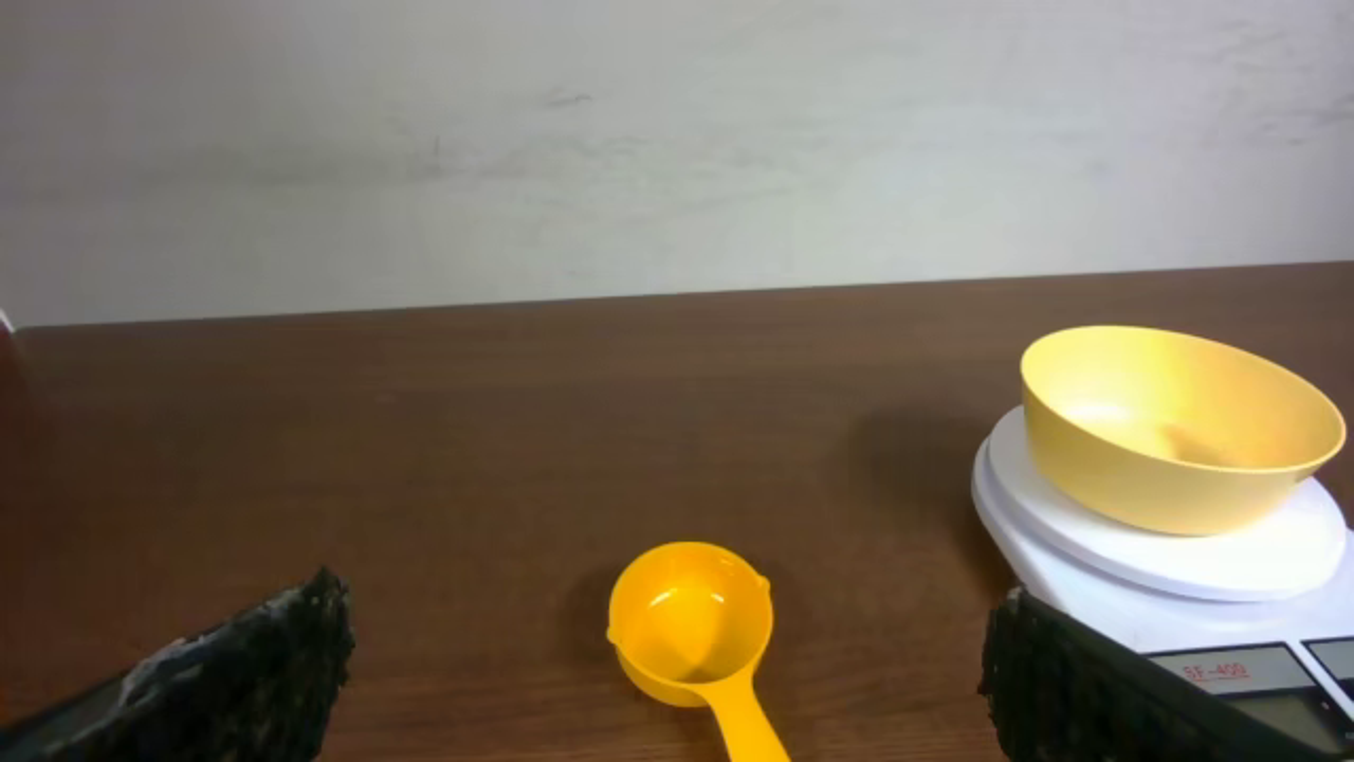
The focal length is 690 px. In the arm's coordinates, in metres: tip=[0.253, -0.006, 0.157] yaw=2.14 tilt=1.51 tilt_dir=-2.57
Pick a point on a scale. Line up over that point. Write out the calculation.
Scale: pixel (1270, 570)
Going straight down, the gripper lands: below the image
Gap right in the image ≈ 0.236 m
Gap up in the image ≈ 0.136 m
Image right, in the arm's axes = (cos(yaw), sin(yaw)) = (cos(2.14), sin(2.14)) = (-0.539, 0.842)
Image up, in the arm's axes = (-sin(yaw), cos(yaw)) = (-0.842, -0.539)
Move = gap right × image right + gap up × image up = 0.236 × (-0.539, 0.842) + 0.136 × (-0.842, -0.539) = (-0.242, 0.125) m
Target = tip + move = (0.253, -0.006) + (-0.242, 0.125) = (0.011, 0.119) m
Distance to move = √((-0.242)² + 0.125²) = 0.272 m
Already lined up (within 0.02 m)? 0.272 ≥ 0.02, so no
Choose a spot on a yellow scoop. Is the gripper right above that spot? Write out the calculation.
Yellow scoop: pixel (692, 631)
Going straight down, the gripper lands: below the image
Gap right in the image ≈ -0.001 m
Gap up in the image ≈ 0.137 m
Image right, in the arm's axes = (cos(yaw), sin(yaw)) = (cos(2.14), sin(2.14)) = (-0.539, 0.842)
Image up, in the arm's axes = (-sin(yaw), cos(yaw)) = (-0.842, -0.539)
Move = gap right × image right + gap up × image up = -0.001 × (-0.539, 0.842) + 0.137 × (-0.842, -0.539) = (-0.115, -0.075) m
Target = tip + move = (0.253, -0.006) + (-0.115, -0.075) = (0.138, -0.081) m
Distance to move = √((-0.115)² + (-0.075)²) = 0.137 m
Lined up (within 0.02 m)? 0.137 ≥ 0.02, so no
